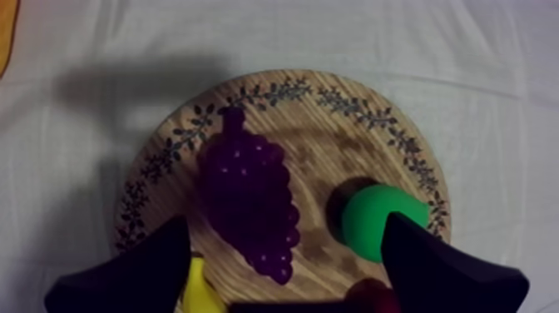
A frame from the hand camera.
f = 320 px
which farther the surface at x=524, y=93 or the surface at x=15, y=170:
The surface at x=524, y=93.
which farther the surface at x=124, y=213 or the surface at x=300, y=259:
The surface at x=300, y=259.
lens-to-surface at x=106, y=158 distance:
24.5 centimetres.
the surface at x=311, y=166 z-depth:
28.1 centimetres.
sensor-to-surface at x=150, y=204 distance:
24.5 centimetres.
distance the surface at x=311, y=166 to the surface at x=124, y=213:
16.5 centimetres.
